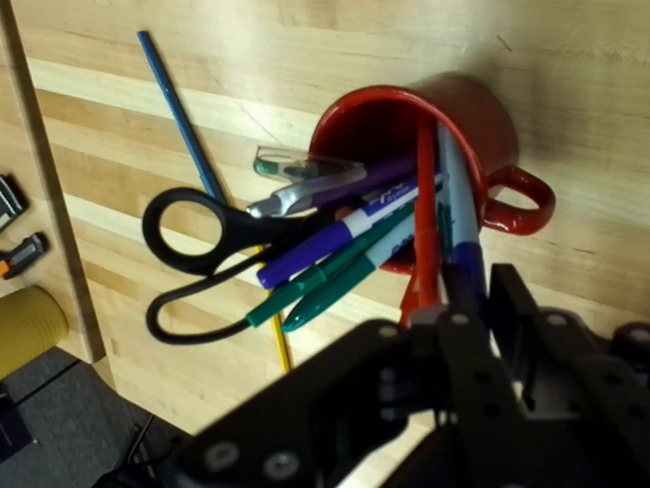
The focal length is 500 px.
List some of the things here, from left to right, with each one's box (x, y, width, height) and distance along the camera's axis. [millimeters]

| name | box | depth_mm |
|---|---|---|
| blue pencil | [137, 30, 88, 173] | 390 |
| black scissors | [142, 188, 211, 157] | 227 |
| green marker | [245, 203, 169, 124] | 228 |
| purple marker | [248, 154, 168, 64] | 220 |
| yellow pencil | [255, 246, 39, 127] | 447 |
| purple marker | [257, 176, 161, 113] | 229 |
| red mug | [309, 73, 246, 201] | 262 |
| red marker | [414, 117, 26, 190] | 186 |

